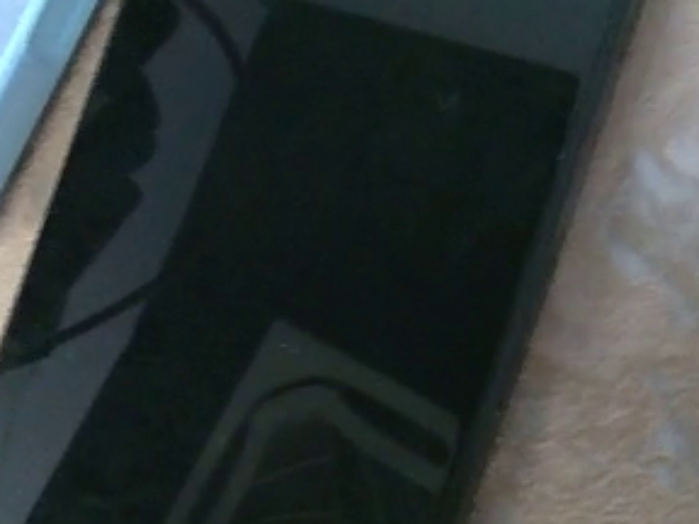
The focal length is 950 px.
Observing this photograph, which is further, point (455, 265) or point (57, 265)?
point (57, 265)

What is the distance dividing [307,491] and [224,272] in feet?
0.10

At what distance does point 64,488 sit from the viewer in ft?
0.41

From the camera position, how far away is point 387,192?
0.12 meters

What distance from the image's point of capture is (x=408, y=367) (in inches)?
4.38

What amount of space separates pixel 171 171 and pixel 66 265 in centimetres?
2.1

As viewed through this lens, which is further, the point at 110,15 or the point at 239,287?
the point at 110,15

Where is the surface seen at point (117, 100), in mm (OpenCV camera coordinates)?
(-34, -24, 136)

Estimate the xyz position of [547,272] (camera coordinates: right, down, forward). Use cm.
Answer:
(2.2, 0.1, 11.1)

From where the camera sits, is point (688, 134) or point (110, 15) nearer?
point (688, 134)

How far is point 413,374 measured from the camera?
111 millimetres

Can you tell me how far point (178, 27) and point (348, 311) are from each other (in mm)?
50

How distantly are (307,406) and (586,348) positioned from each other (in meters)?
0.03

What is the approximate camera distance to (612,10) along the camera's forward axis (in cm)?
11.2

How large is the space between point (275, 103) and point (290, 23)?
0.037ft

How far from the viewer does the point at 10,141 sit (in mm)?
143

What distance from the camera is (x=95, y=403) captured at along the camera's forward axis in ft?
0.41

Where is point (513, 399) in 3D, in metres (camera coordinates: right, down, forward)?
(0.018, 0.016, 0.114)

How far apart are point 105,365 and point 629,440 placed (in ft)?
0.22

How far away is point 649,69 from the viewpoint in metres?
0.12

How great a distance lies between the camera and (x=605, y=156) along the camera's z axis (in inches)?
4.60
